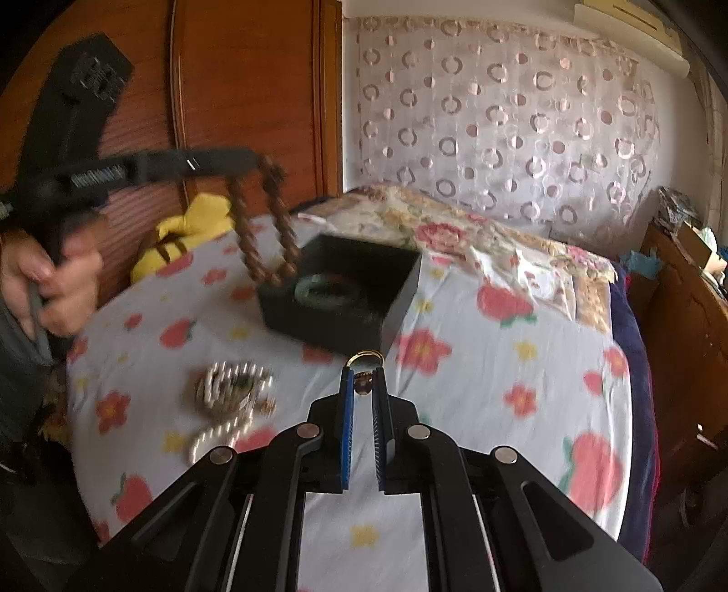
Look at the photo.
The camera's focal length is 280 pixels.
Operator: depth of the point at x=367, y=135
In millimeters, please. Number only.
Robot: 1970
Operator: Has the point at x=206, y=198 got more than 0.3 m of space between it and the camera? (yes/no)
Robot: Yes
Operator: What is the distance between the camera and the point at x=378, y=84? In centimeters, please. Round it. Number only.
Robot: 165
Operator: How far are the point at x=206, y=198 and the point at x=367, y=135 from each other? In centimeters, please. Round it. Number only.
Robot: 179
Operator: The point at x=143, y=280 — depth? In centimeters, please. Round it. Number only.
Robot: 37
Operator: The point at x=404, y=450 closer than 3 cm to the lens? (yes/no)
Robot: No
